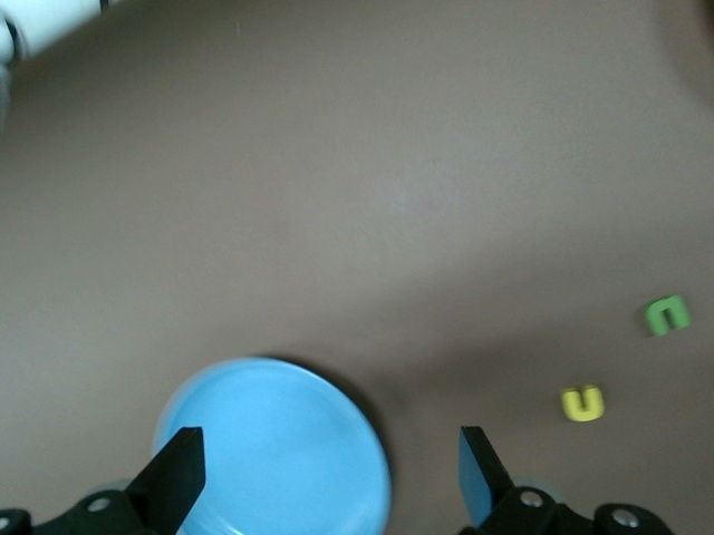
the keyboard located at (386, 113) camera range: Can't see any keyboard.
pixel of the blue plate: (272, 446)
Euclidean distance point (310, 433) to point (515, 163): 27 cm.
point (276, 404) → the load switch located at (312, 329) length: Can't see any load switch.
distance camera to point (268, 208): 36 cm.
